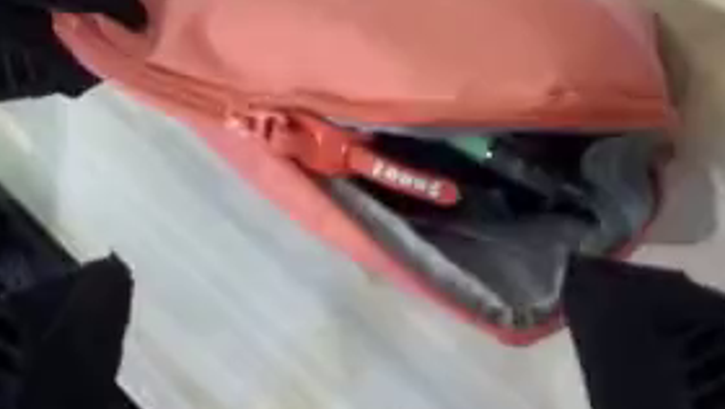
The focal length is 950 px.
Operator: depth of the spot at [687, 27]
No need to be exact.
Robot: about 11 in
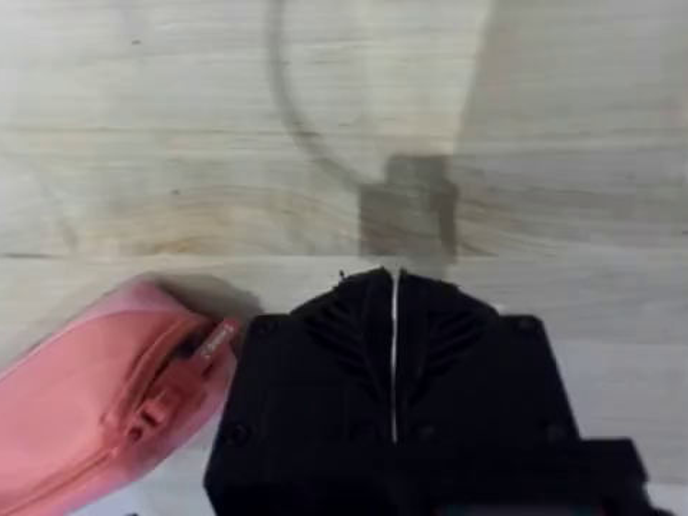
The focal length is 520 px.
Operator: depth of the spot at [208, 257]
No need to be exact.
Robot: about 10 in
